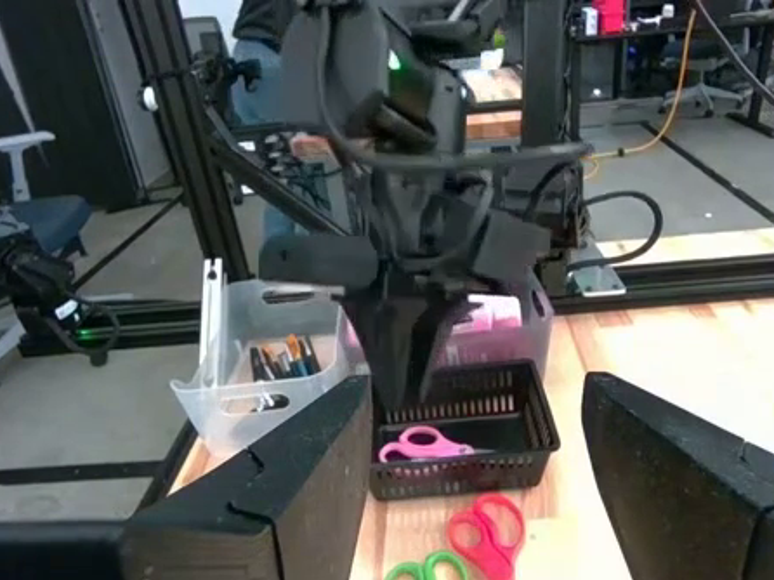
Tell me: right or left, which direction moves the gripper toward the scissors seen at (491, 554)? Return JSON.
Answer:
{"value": "right"}
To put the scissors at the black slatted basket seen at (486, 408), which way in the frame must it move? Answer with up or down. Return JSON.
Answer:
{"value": "up"}
